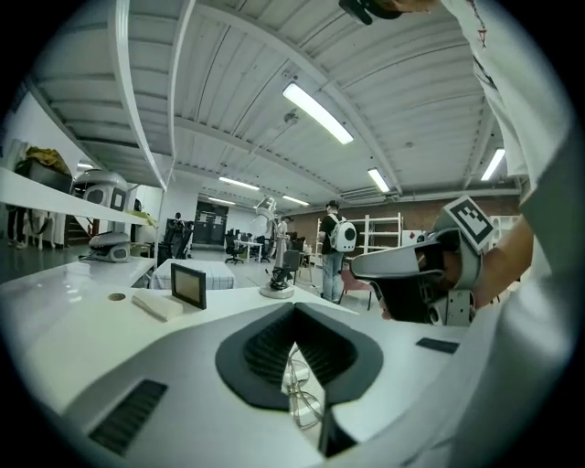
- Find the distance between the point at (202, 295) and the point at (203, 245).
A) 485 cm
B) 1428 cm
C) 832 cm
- A
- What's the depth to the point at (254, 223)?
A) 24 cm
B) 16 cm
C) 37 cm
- C
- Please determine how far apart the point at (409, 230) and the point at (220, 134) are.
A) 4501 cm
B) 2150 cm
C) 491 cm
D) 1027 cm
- C
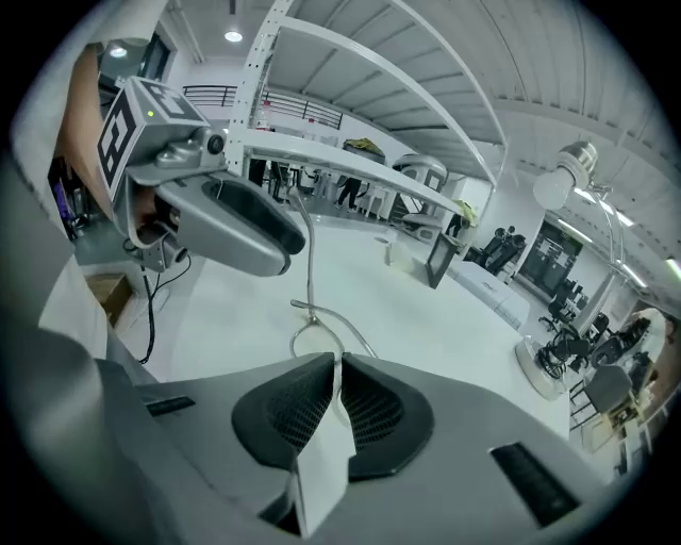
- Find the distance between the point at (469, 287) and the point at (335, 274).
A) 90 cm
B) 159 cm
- A
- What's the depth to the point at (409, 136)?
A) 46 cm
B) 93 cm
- B
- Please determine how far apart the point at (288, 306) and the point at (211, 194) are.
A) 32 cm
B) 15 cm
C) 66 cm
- B
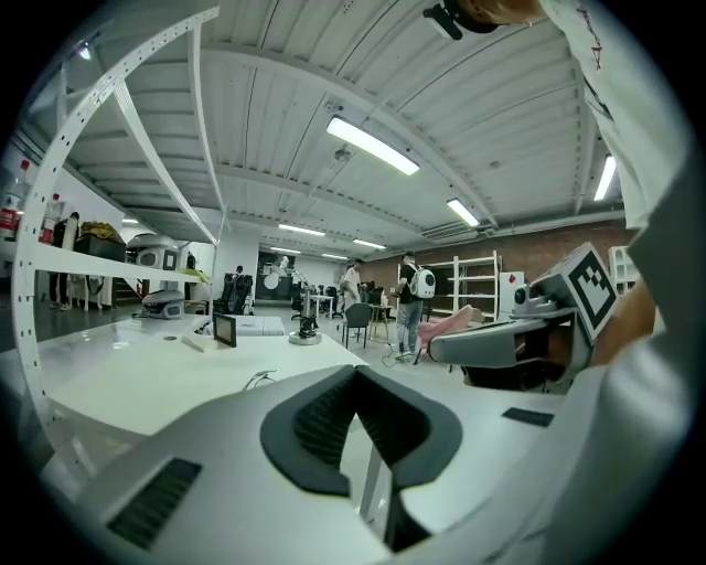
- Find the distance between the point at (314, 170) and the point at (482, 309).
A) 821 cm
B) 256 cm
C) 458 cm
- C
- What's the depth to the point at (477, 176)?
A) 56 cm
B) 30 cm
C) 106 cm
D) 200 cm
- D
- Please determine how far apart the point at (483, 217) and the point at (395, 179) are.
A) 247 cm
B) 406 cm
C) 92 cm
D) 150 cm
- A
